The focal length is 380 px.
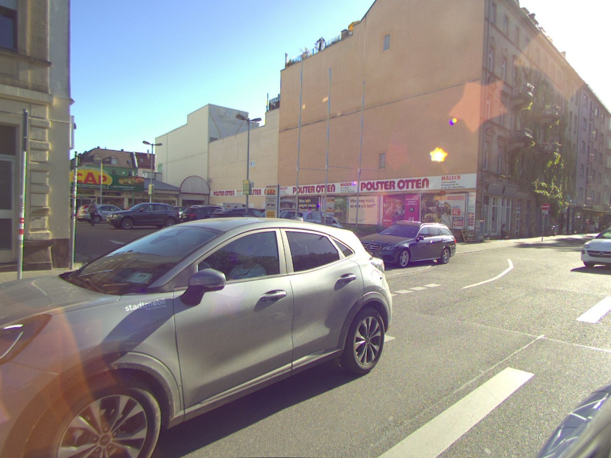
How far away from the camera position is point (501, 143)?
30039mm

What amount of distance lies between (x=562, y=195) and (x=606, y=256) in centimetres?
3375

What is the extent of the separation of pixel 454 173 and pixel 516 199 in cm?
806

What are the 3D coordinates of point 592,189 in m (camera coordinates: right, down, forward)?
(38.39, -5.18, 53.94)

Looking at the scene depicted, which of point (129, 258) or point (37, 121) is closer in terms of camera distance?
point (129, 258)

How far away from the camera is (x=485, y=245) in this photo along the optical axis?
872 inches

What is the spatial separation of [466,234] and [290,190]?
74.1ft

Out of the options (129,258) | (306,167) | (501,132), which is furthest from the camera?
(306,167)

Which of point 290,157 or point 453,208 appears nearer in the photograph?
point 453,208

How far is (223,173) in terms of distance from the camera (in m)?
58.3

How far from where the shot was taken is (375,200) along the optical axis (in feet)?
113

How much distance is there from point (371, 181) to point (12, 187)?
1168 inches

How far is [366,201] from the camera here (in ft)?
116

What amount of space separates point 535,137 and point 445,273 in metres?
26.4

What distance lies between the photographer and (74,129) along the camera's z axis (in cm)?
927

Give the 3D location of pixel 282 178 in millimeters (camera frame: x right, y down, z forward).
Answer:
(-2802, -5932, 45603)

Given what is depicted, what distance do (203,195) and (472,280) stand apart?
185 ft

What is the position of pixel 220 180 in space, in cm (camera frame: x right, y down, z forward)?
(-1350, -736, 5905)

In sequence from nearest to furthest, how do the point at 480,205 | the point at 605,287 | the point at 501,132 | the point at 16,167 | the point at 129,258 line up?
the point at 129,258 < the point at 16,167 < the point at 605,287 < the point at 480,205 < the point at 501,132

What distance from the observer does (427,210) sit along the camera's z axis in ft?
100

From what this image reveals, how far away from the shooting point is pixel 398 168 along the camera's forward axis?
32.7m

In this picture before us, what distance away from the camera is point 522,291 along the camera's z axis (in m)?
8.60

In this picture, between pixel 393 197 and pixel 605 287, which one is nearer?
pixel 605 287
